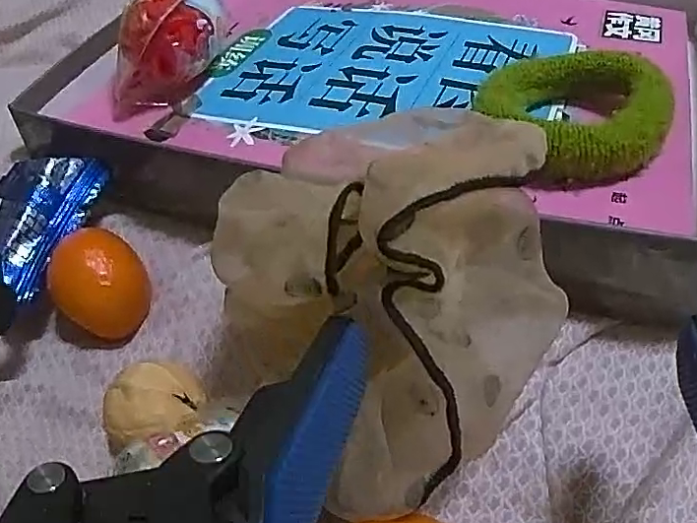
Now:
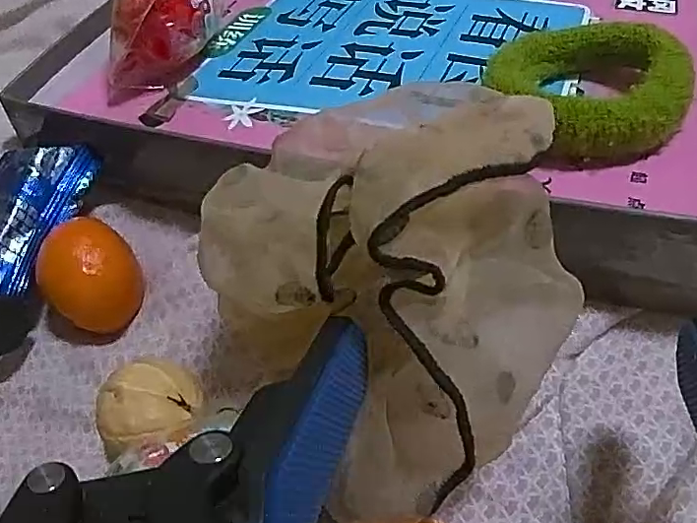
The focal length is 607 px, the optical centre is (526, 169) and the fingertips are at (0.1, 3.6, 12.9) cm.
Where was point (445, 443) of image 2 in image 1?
[434, 440]
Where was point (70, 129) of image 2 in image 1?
[78, 141]
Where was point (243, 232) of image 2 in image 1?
[257, 234]
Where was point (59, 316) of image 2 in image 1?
[67, 321]
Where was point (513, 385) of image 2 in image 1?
[498, 388]
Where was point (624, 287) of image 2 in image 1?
[605, 298]
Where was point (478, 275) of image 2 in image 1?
[472, 282]
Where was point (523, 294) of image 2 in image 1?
[512, 302]
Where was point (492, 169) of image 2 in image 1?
[491, 180]
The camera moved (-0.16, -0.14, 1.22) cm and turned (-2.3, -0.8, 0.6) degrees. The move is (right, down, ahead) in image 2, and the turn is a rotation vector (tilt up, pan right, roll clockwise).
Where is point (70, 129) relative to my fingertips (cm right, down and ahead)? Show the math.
In image 1: (78, 141)
Lens distortion: too large to triangulate
Depth by eye ≈ 17.8 cm
Right of the camera ≈ -17.0 cm
Down from the camera ≈ -1.5 cm
Offset = (right, down, depth) - fingertips = (-17.0, -1.5, 17.8) - (0.1, 3.6, 12.9) = (-17.1, -5.1, 4.9) cm
Between the fingers? no
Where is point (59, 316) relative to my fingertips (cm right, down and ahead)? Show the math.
In image 1: (67, 321)
Lens distortion: too large to triangulate
Depth by eye ≈ 15.6 cm
Right of the camera ≈ -15.9 cm
Down from the camera ≈ 5.0 cm
Offset = (right, down, depth) - fingertips = (-15.9, 5.0, 15.6) - (0.1, 3.6, 12.9) = (-16.0, 1.4, 2.7) cm
Between the fingers? no
